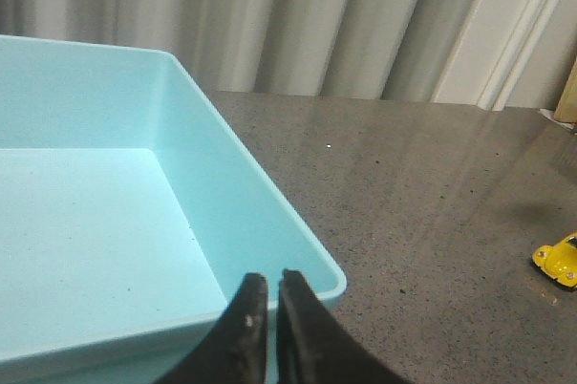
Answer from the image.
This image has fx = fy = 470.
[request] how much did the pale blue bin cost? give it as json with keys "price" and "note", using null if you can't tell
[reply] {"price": null, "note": "can't tell the price from the photo"}
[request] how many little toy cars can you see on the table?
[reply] there's one toy car in view.
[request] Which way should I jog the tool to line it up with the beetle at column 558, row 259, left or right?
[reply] right
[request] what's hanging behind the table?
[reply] a pale grey curtain
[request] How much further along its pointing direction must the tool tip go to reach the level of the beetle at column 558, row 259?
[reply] 0.31 m
